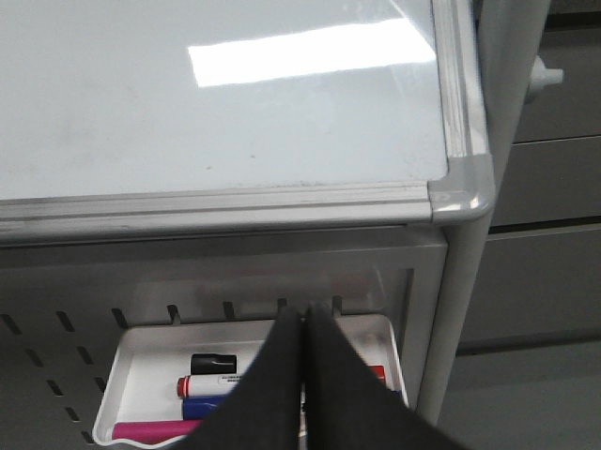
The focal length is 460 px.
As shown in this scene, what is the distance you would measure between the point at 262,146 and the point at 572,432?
44.46 inches

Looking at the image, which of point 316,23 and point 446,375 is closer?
point 316,23

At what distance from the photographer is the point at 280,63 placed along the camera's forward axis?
240mm

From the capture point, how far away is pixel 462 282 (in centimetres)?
30.1

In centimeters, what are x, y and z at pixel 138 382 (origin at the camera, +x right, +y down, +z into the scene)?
(-12.0, 12.1, 33.5)

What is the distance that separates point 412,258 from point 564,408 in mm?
998

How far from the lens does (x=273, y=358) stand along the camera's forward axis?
86 mm

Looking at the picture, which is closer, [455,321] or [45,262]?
[45,262]

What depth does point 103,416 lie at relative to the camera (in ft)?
1.011

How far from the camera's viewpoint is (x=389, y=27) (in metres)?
0.242

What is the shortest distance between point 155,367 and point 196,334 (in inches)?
1.46

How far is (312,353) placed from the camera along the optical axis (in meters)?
0.089

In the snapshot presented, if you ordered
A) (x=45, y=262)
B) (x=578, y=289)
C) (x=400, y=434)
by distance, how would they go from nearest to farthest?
1. (x=400, y=434)
2. (x=45, y=262)
3. (x=578, y=289)

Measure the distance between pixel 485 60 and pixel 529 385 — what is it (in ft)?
3.468

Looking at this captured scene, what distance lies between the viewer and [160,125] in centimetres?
23.4

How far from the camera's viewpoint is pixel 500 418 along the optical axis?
1.051 meters

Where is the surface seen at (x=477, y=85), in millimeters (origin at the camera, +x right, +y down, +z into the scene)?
(86, -65, 230)

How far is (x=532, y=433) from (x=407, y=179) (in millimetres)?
1056

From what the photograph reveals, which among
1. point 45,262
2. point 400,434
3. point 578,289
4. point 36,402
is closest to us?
point 400,434

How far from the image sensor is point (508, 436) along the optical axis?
103.6cm

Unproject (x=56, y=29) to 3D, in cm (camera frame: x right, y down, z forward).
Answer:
(-12.9, -9.7, 24.1)

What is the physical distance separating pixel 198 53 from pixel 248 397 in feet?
0.679

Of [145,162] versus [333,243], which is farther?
[333,243]
